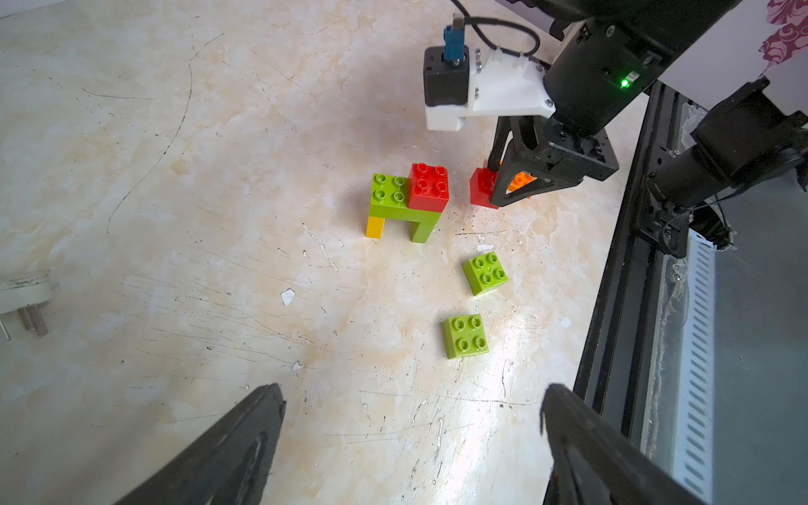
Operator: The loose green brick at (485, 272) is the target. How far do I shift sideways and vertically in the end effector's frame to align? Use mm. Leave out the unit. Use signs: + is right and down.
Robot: [77, 62]
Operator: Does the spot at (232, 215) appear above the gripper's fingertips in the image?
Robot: yes
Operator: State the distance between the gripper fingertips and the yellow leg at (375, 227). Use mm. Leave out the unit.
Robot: 192
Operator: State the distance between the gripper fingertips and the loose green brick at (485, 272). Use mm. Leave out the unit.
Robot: 199
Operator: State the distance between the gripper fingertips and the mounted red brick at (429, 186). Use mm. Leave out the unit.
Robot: 174
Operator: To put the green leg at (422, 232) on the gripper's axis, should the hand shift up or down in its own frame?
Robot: down
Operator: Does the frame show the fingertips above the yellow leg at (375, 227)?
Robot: no
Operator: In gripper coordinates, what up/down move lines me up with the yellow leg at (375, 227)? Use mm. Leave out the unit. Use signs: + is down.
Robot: 23
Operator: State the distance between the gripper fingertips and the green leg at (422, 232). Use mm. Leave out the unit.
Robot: 195
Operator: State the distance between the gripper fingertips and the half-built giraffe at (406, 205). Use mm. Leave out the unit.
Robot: 170
